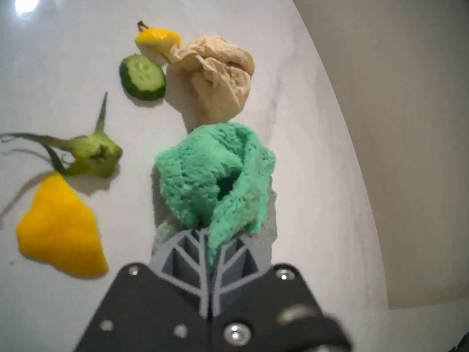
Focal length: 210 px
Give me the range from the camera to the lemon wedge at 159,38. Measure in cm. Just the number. 12.6
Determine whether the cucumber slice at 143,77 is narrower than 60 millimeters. yes
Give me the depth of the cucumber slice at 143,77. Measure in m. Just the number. 0.113
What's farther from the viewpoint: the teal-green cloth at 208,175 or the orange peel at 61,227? teal-green cloth
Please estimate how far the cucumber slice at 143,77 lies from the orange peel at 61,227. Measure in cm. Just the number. 8.4
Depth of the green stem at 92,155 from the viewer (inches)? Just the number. 3.2
